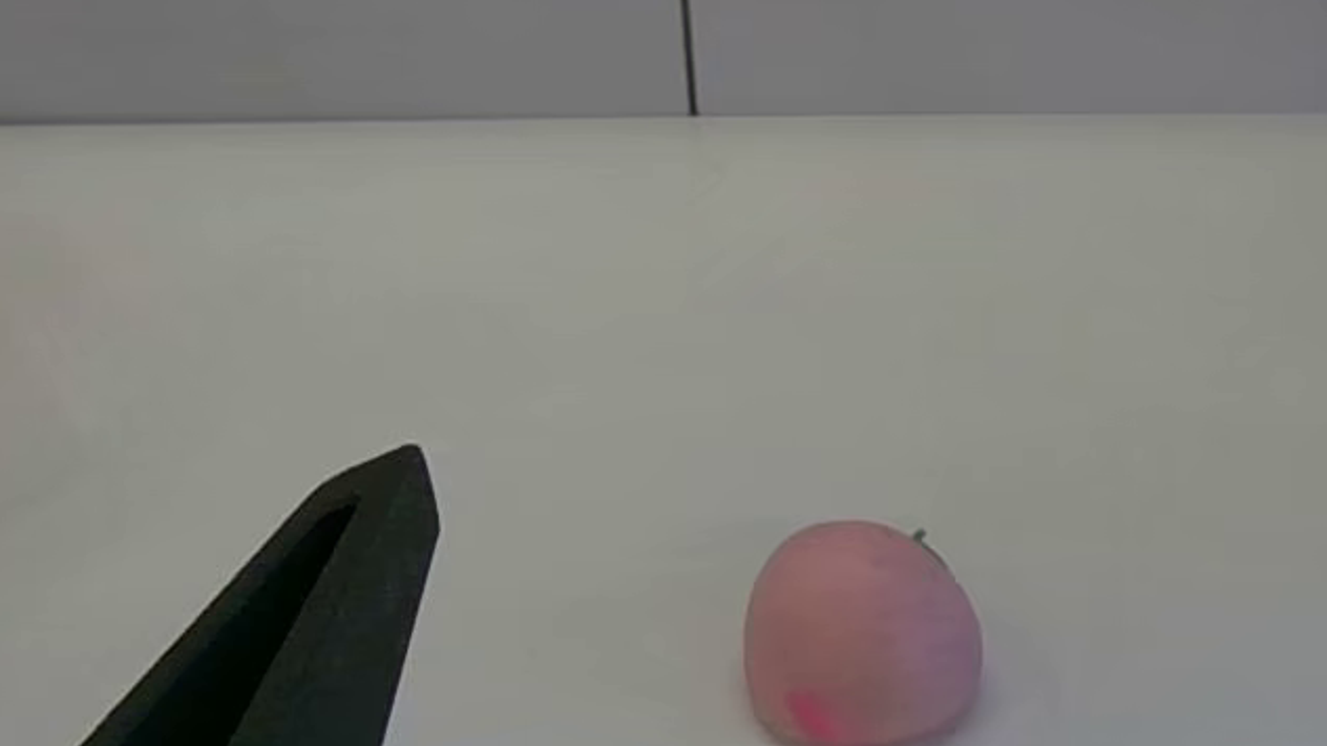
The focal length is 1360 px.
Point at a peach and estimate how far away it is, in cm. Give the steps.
Location: (861, 637)
Edge pixels: (744, 643), (981, 643)
Size in the image = 981 - 744 = 237 px
True size: about 6.1 cm
Depth = focal length * true size / size in the image = 1360 * 6.1 / 237 = 35.0 cm
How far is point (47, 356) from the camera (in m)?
0.532
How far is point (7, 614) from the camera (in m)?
0.411
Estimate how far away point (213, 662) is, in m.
0.093
